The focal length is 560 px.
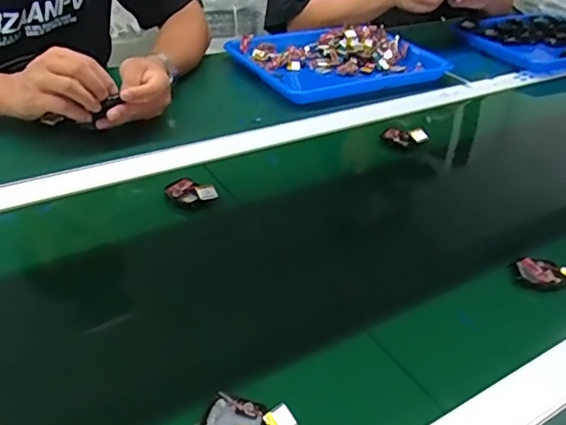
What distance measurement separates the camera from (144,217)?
0.73 m

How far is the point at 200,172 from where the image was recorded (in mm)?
659

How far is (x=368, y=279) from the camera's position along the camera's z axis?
91.84 inches

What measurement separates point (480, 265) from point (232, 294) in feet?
4.44

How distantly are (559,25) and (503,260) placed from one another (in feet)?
3.18

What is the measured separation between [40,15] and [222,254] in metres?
0.47

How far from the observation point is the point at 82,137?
69.9 cm

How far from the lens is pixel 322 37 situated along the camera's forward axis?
100.9 centimetres

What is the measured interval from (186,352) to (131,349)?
8.8 cm

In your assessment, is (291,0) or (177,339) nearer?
(177,339)

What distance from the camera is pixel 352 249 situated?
7.736 ft

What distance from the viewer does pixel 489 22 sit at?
117.0 cm

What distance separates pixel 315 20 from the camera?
113.8cm

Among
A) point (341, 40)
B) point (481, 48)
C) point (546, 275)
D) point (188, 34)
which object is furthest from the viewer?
point (481, 48)

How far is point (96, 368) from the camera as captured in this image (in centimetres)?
88.7

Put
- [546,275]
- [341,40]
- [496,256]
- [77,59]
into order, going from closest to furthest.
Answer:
1. [546,275]
2. [77,59]
3. [341,40]
4. [496,256]

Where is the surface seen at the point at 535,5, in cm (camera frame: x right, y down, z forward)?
(58.0, -47.5, 128.1)

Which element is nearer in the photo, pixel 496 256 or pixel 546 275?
pixel 546 275

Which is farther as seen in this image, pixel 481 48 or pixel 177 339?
pixel 481 48

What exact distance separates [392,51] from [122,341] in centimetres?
67.8

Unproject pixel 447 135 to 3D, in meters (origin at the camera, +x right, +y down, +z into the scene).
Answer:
(0.642, -0.298, 2.178)

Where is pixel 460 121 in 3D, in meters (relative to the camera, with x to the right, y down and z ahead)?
(0.661, -0.338, 2.077)

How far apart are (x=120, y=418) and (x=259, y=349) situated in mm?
241
